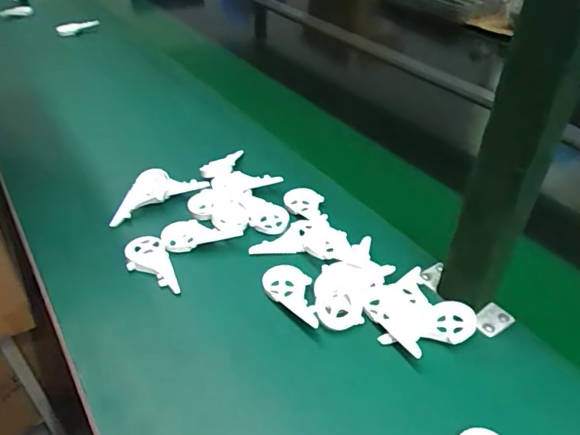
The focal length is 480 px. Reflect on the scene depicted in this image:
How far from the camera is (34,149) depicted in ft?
3.065

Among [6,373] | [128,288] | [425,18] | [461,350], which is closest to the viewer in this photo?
[461,350]

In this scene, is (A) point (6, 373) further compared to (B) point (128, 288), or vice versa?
(A) point (6, 373)

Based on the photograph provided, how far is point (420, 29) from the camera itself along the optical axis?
142.3 centimetres

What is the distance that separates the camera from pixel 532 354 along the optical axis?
1.503 ft

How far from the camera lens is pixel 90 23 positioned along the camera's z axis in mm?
1084

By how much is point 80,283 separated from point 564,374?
491 mm

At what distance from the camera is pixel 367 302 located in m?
0.491

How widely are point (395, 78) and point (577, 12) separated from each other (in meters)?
1.704

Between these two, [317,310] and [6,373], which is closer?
[317,310]

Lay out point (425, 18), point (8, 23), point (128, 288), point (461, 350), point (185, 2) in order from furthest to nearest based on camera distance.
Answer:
point (185, 2)
point (425, 18)
point (8, 23)
point (128, 288)
point (461, 350)

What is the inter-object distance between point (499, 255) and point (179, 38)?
1.146 meters

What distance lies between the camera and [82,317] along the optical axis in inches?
18.97

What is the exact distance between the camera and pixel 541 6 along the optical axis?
1.090 feet

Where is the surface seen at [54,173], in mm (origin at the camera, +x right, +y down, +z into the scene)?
(-463, -87, 943)

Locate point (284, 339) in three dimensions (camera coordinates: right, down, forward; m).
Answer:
(-0.005, 0.121, 0.477)

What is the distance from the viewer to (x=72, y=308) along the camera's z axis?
1.599 ft

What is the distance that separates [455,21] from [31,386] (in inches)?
51.28

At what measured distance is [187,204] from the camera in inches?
24.15

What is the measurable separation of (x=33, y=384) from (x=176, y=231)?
62.1 centimetres

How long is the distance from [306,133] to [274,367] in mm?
799

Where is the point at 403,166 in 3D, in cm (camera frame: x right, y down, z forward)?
(25.5, -11.6, 108.0)

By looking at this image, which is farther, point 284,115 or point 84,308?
point 284,115
